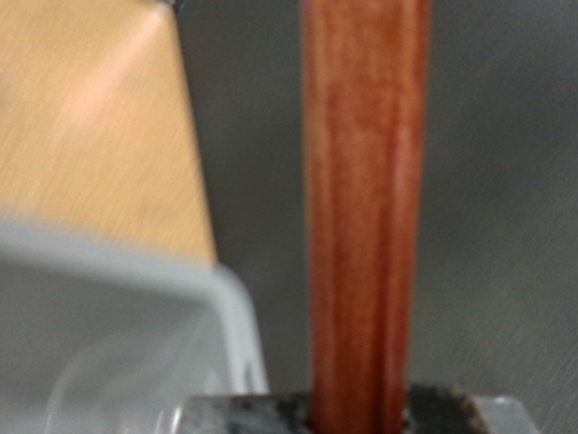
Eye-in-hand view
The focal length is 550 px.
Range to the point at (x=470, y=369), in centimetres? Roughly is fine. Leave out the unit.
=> 32
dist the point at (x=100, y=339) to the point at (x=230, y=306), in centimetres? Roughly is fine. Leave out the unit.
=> 6
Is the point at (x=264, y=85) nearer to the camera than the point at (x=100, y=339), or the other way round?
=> point at (x=100, y=339)
